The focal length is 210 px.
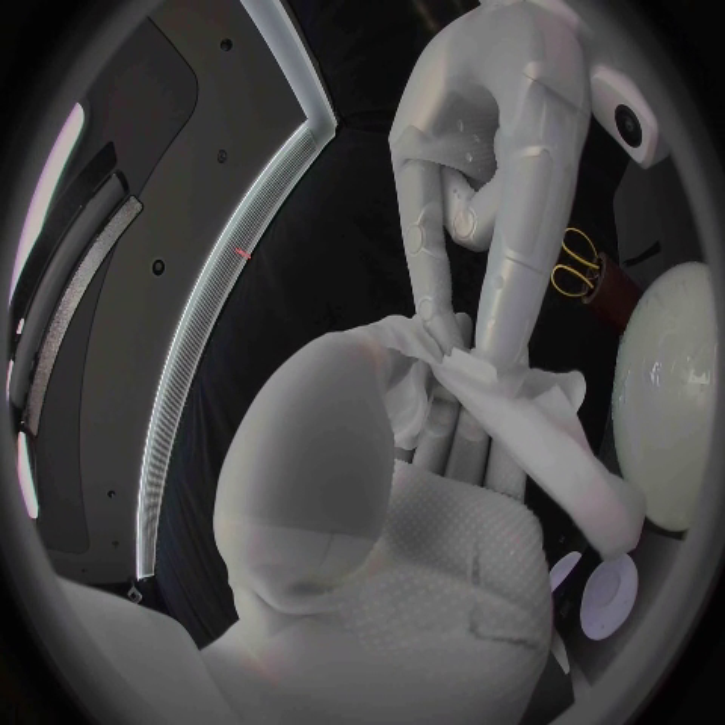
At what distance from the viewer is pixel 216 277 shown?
0.926m

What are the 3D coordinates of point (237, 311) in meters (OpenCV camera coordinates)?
(-0.673, -0.221, 0.954)

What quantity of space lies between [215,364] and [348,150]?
1.293 metres

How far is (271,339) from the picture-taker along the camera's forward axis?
84.9 cm

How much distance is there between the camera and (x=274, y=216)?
41.58 inches

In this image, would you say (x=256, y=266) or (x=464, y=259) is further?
(x=256, y=266)

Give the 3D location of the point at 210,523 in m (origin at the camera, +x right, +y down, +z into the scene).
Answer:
(-0.782, 0.650, 0.749)

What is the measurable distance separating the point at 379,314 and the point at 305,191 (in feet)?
2.781

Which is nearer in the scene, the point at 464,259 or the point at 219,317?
the point at 464,259

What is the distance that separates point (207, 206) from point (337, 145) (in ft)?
2.876

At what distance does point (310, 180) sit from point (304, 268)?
0.578m

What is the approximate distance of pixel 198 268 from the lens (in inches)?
33.04

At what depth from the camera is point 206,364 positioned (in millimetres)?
951

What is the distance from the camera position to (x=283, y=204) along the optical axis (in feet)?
3.480

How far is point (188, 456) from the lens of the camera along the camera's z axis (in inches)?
34.29

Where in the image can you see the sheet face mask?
(529, 416)

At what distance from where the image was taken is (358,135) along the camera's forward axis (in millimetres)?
1043
